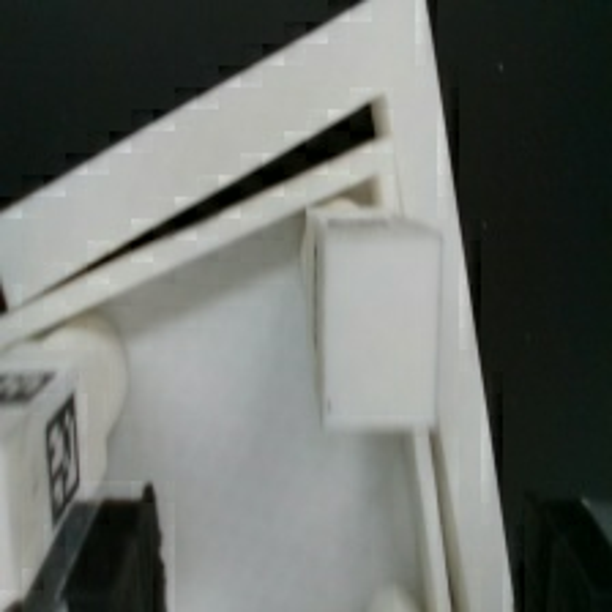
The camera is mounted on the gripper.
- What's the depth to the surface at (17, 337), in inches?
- Depth: 6.4 in.
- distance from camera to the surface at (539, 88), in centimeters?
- Its depth is about 19.8 cm.
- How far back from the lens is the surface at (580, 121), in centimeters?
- Depth: 20.1 cm.
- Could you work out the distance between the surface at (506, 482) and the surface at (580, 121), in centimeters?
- Looks like 10.3 cm.
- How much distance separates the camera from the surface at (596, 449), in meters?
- About 0.220 m.
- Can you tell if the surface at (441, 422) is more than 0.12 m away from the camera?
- yes
